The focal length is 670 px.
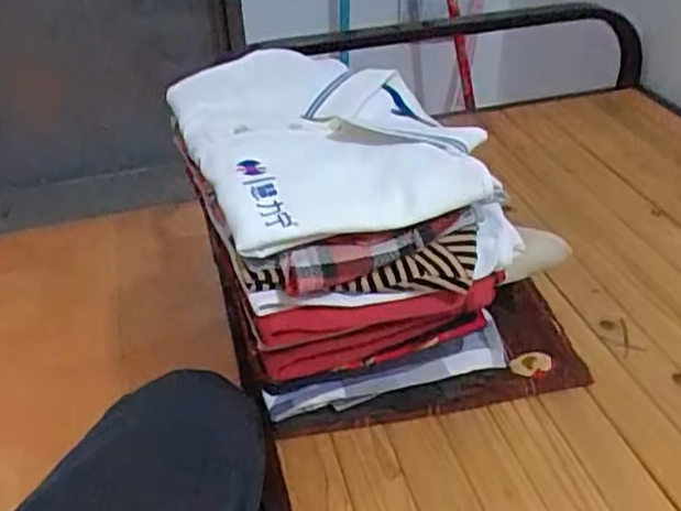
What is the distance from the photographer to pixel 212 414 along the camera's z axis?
0.55 metres

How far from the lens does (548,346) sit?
656 mm

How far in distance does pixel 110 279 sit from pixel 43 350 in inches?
8.36

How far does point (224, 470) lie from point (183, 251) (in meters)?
0.87

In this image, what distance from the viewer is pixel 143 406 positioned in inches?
21.41

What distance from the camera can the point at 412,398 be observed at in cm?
59.6

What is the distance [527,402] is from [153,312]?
2.736ft

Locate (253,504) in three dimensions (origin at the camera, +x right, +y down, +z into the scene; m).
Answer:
(-0.069, 0.198, 0.534)

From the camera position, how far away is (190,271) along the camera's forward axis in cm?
130.7

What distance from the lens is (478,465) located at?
0.57 metres

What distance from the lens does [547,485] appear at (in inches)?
22.12

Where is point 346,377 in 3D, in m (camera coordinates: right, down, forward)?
(0.005, 0.104, 0.579)

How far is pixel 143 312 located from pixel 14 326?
26.1 centimetres

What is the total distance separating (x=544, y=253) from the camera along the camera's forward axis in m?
0.58

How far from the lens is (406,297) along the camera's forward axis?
0.53 m

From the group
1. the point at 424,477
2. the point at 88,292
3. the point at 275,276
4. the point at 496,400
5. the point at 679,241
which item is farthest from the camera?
the point at 88,292

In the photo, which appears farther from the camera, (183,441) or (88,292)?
(88,292)

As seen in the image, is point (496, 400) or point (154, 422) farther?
point (496, 400)

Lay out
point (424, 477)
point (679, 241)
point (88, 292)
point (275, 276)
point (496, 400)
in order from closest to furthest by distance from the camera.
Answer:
point (275, 276)
point (424, 477)
point (496, 400)
point (679, 241)
point (88, 292)

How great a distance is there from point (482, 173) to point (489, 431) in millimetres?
235

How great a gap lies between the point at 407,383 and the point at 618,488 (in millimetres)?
192

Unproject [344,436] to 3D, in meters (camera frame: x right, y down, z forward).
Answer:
(0.004, 0.160, 0.597)

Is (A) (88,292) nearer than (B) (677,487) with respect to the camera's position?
No
